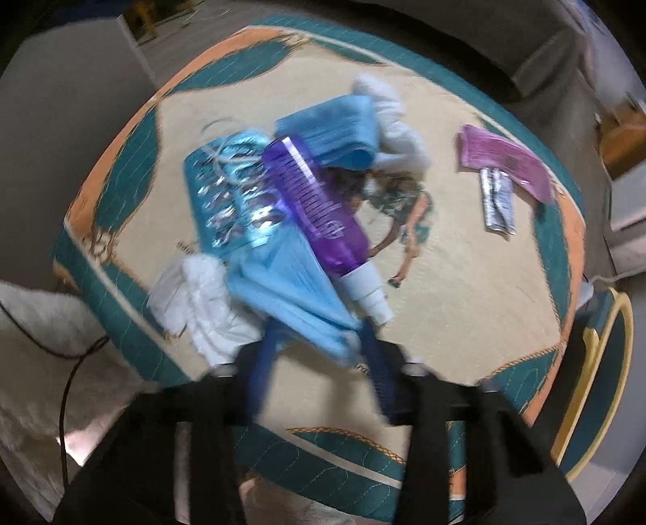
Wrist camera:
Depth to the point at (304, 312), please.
I'd estimate 11.3 cm.
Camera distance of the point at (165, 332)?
About 13.9 cm from the camera.
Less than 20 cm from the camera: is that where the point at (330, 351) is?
yes
